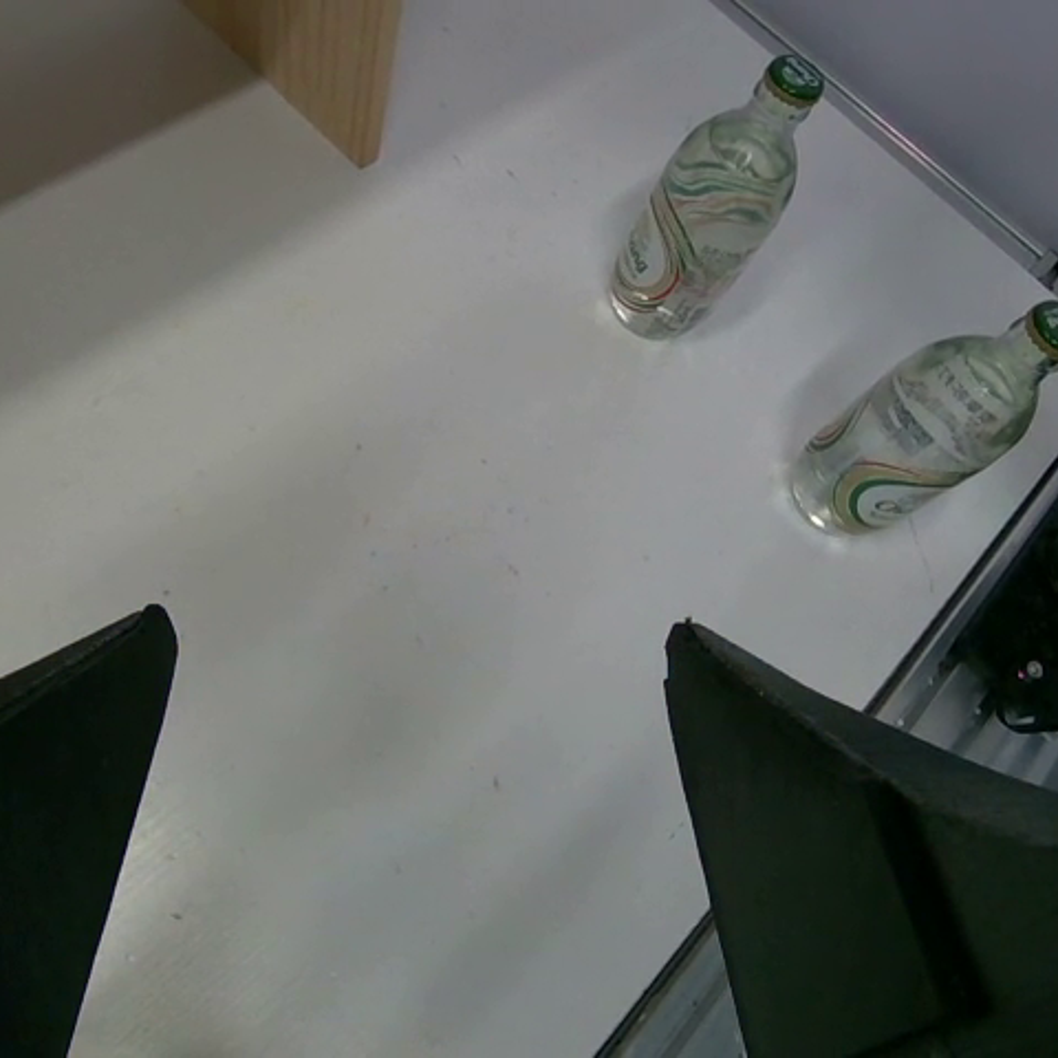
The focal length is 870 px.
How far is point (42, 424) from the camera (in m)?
0.43
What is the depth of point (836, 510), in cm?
46.8
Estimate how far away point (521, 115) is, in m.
0.58
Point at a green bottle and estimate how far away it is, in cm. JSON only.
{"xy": [955, 406], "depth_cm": 38.7}
